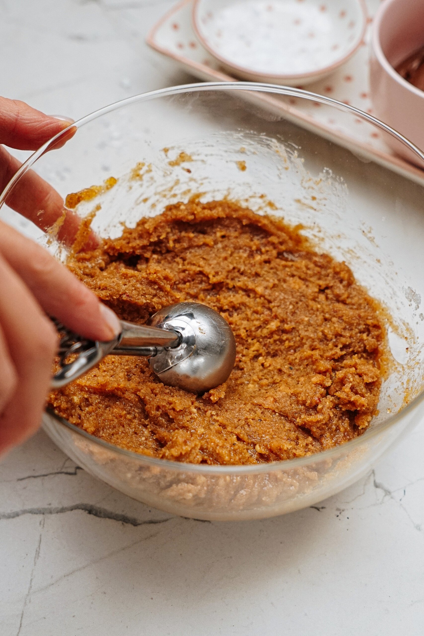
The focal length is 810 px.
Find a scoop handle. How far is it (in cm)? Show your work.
Position in the image: (99, 349)
Edges: (59, 360), (176, 333)
Size in the image = √((176 - 59)² + (360 - 333)²) = 120 px
Real size ≈ 4.9 cm
Depth = focal length × real size / size in the image = 810 × 4.9 / 120 = 33.1 cm
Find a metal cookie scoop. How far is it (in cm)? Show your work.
Position in the image: (166, 346)
Edges: (59, 353), (234, 343)
Size in the image = √((234 - 59)² + (353 - 343)²) = 175 px
Real size ≈ 8.6 cm
Depth = focal length × real size / size in the image = 810 × 8.6 / 175 = 39.8 cm
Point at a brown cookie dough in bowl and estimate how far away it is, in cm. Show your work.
Position in the image: (267, 324)
Edges: (72, 270), (379, 369)
Size in the image = √((379 - 72)² + (369 - 270)²) = 323 px
Real size ≈ 16.7 cm
Depth = focal length × real size / size in the image = 810 × 16.7 / 323 = 41.9 cm
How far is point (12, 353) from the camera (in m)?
0.298
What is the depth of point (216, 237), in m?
0.451
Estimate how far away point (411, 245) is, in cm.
41.7
